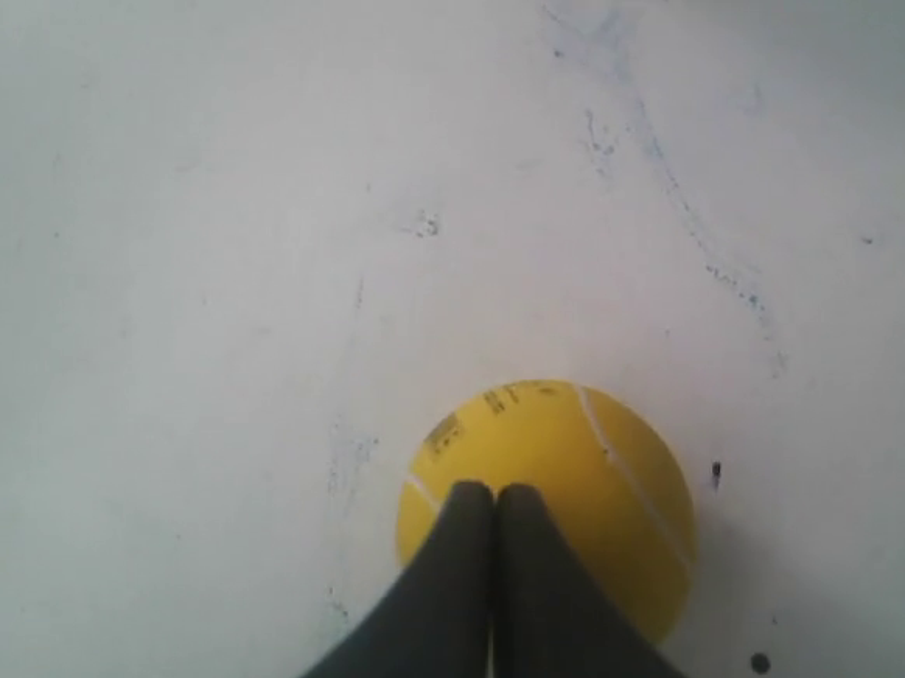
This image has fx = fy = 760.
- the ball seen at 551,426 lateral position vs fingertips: 10 millimeters to the right
